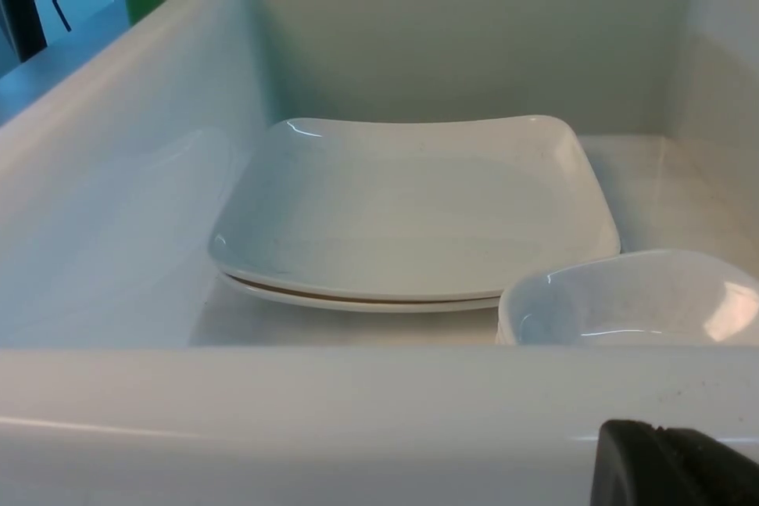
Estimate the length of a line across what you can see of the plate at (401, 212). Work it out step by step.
Actual span ≈ 24.1 cm
Edge pixels: (222, 211), (608, 207)
Apparent span = √((608 - 222)² + (211 - 207)²) = 386 px
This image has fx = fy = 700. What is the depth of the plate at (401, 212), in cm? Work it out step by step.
Depth = focal length × actual span / apparent span = 700 × 24.1 / 386 = 43.7 cm
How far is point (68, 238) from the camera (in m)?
0.280
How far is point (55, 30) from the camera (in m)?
1.084
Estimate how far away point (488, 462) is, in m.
0.122
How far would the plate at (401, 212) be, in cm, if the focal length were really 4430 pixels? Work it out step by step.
Depth = focal length × actual span / apparent span = 4430 × 24.1 / 386 = 276.6 cm
